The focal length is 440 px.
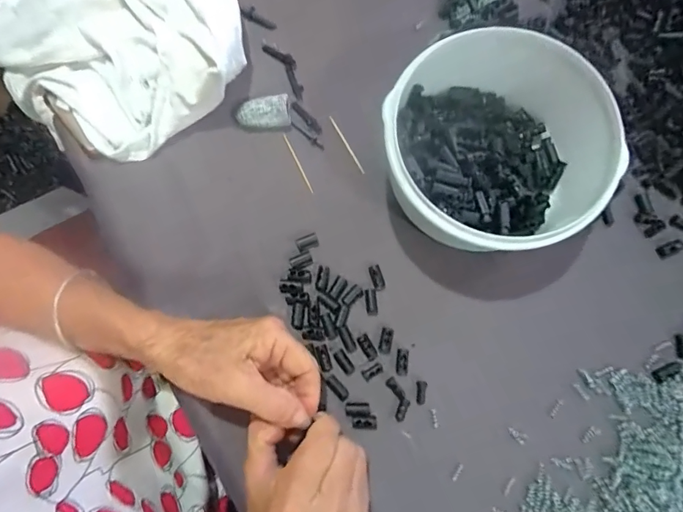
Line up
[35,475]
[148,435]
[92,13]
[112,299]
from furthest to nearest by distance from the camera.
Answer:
[92,13]
[148,435]
[112,299]
[35,475]

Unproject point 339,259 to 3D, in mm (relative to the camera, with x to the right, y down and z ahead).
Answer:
(-2, 3, 358)

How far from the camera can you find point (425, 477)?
0.34 metres

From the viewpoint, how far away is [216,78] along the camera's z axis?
0.34m

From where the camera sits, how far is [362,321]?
351 millimetres

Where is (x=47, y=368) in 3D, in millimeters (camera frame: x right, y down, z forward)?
(-180, 69, 261)

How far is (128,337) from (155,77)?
0.707 feet

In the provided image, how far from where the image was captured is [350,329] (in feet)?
1.15

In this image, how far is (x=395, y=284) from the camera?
1.176 feet

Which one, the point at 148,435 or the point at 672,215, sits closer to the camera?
the point at 148,435

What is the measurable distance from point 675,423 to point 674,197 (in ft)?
0.60

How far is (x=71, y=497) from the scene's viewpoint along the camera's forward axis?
9.33 inches

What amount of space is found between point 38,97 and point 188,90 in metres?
0.15

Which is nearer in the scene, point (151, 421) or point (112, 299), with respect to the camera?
point (112, 299)

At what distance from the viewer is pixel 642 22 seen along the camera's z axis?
15.51 inches

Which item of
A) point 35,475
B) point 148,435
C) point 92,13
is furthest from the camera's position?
point 92,13

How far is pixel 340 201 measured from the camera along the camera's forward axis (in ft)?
1.22

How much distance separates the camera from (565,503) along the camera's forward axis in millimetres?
327

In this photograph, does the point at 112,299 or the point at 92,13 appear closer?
the point at 112,299

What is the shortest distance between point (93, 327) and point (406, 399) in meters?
0.23

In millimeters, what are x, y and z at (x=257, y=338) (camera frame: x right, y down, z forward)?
(-56, 55, 288)

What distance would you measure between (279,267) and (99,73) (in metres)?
0.23
